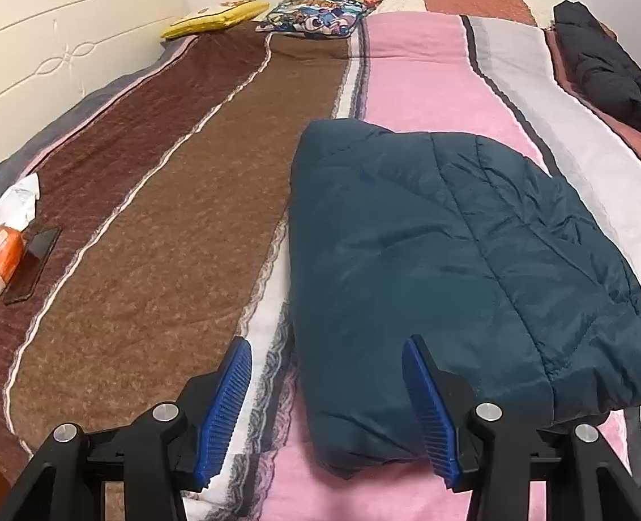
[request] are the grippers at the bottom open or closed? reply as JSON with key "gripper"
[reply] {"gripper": "open"}
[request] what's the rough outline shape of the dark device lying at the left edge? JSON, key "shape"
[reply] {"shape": "rectangular"}
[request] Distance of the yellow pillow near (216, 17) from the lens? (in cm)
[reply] 105.9 cm
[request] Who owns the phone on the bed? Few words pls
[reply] Can't tell from the photo.
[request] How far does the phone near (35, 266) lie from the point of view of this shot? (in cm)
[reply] 40.7 cm
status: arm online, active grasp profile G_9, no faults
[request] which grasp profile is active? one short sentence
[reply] The active grasp profile is G_9.
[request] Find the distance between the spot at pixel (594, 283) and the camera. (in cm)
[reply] 18.6 cm
